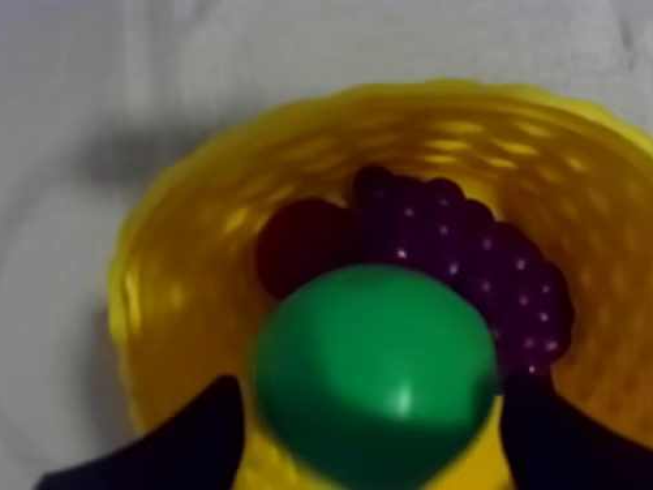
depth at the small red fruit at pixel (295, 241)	8.8 inches
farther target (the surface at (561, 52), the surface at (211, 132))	the surface at (211, 132)
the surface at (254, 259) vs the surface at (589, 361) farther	the surface at (254, 259)
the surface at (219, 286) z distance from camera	8.6 inches
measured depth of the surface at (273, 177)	8.0 inches
